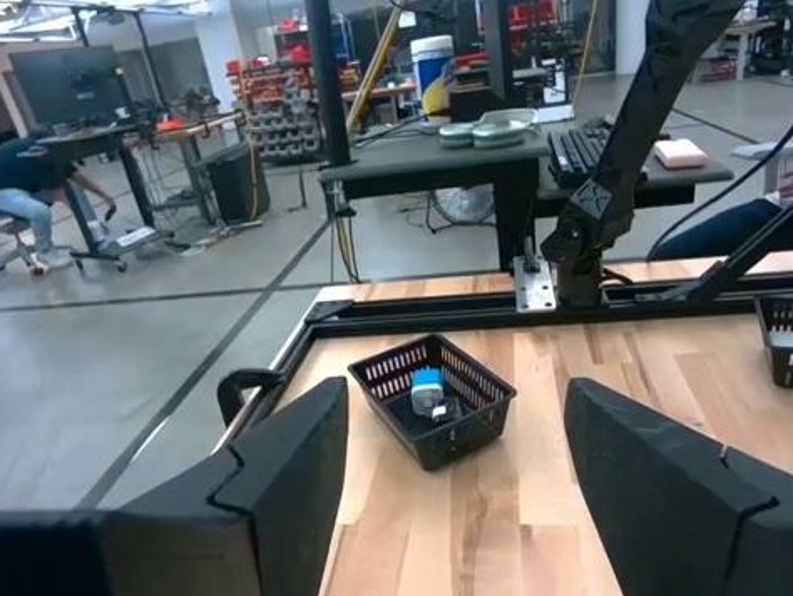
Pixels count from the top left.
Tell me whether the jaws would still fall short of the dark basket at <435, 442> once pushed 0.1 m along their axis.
yes
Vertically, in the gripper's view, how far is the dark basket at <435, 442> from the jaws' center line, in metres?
Target offset 0.232 m down.
